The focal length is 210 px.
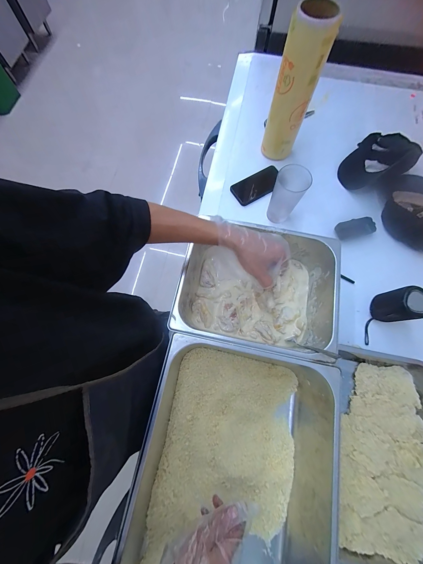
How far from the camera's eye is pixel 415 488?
1.410ft

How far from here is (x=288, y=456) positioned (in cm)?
45.1

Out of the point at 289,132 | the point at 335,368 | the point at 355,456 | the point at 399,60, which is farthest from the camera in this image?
the point at 399,60

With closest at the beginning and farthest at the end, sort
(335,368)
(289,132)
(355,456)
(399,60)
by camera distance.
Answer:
(335,368), (355,456), (289,132), (399,60)

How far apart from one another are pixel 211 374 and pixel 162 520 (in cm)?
27.9

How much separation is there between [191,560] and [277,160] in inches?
35.01

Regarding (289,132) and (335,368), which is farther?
(289,132)

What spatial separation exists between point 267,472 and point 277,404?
125 millimetres

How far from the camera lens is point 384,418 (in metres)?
0.467

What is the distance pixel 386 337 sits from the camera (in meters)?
0.542

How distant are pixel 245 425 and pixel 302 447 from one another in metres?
0.117

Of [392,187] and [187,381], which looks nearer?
[187,381]

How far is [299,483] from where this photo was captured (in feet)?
1.368

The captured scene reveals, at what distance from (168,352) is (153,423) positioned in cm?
11.5

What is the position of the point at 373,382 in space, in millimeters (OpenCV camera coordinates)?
(373, 231, 493)

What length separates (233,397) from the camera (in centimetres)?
46.1

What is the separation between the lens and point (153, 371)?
1.219ft

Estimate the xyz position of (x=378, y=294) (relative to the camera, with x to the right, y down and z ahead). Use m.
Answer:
(0.437, 0.032, 0.560)

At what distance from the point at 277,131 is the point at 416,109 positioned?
0.577 m

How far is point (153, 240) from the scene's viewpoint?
1.200 ft

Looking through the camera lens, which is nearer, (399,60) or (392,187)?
(392,187)

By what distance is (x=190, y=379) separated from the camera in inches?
18.37

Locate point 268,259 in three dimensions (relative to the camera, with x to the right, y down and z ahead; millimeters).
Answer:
(97, -37, 363)
